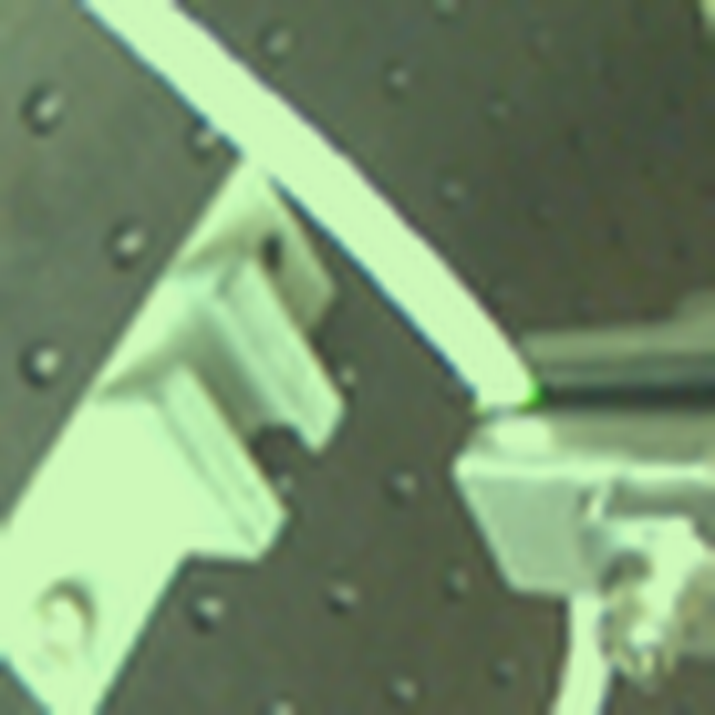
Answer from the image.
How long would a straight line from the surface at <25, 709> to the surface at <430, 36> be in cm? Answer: 15.2 centimetres
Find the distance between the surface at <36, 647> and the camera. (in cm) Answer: 17.9 centimetres
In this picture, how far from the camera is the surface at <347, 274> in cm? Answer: 23.9 centimetres
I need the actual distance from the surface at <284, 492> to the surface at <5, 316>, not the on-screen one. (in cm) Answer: 6.7 centimetres
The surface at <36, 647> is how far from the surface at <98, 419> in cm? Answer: 3.3 centimetres
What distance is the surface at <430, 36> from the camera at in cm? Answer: 26.1 centimetres
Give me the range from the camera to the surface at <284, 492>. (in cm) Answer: 22.4 centimetres
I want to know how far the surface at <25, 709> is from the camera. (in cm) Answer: 18.3 centimetres
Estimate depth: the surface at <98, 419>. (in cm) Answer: 19.1 centimetres
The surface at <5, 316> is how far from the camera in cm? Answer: 18.5 centimetres
